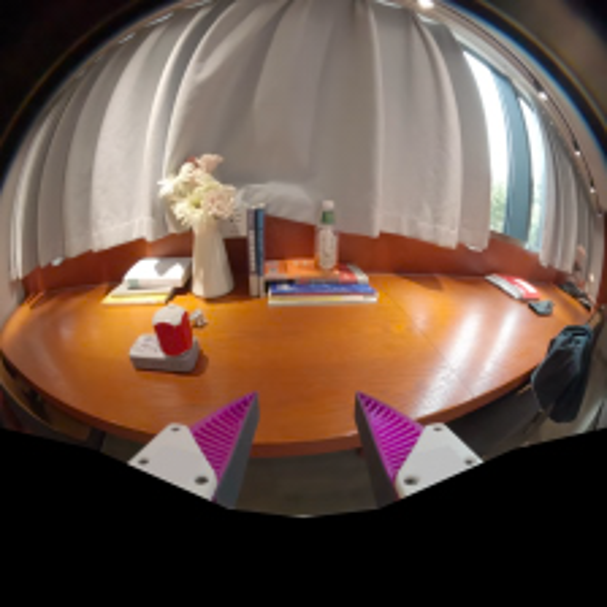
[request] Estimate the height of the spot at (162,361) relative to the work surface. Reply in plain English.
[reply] It's 2.5 cm up.
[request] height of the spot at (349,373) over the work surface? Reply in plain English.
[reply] Its height is 0.0 cm.
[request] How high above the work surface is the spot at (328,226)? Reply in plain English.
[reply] Its height is 18.6 cm.
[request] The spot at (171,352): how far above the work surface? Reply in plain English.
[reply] Its height is 4.6 cm.
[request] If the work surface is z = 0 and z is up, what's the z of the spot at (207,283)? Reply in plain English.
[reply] It's 4.6 cm up.
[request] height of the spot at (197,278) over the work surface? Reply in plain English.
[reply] It's 5.7 cm up.
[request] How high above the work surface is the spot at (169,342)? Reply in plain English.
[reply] Its height is 6.6 cm.
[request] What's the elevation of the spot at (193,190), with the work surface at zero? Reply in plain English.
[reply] It's 29.8 cm up.
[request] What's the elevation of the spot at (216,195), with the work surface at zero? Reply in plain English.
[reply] Its height is 27.9 cm.
